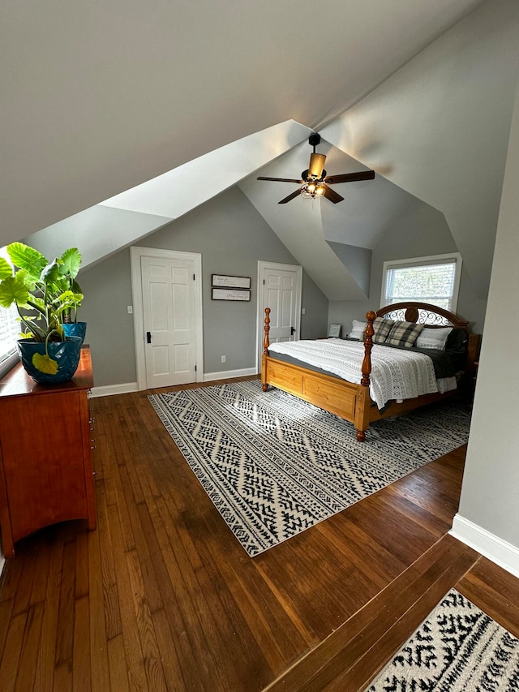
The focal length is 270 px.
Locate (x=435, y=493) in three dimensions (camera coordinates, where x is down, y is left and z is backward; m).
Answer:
(1.04, -1.24, -1.88)

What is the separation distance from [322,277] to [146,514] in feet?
15.2

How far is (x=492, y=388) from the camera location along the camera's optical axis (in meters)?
1.34

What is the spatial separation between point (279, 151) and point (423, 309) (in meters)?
3.13

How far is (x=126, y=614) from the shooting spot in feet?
3.64

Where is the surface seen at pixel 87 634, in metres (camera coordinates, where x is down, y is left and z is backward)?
(1.12, 0.67, -1.04)

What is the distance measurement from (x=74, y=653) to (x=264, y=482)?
1213 mm

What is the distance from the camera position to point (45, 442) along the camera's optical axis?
1.36m

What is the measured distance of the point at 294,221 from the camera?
421 cm

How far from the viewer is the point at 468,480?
1.47 metres

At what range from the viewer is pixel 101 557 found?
53.8 inches

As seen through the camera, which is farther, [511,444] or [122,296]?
[122,296]

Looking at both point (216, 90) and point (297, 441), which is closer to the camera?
point (216, 90)

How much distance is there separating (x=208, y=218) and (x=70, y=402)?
352cm

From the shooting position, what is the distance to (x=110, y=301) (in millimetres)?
3584

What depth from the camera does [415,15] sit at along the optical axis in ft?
4.49

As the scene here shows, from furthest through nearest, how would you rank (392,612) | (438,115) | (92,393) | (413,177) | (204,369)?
(204,369) → (92,393) → (413,177) → (438,115) → (392,612)

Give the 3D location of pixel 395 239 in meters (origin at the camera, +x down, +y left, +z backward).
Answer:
(-1.80, -2.31, -4.54)

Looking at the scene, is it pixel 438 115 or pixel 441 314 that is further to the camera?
pixel 441 314

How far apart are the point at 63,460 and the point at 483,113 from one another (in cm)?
358

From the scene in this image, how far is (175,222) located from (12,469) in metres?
3.46

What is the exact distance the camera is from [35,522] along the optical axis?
4.57 feet

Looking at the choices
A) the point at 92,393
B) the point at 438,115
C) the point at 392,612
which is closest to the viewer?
the point at 392,612
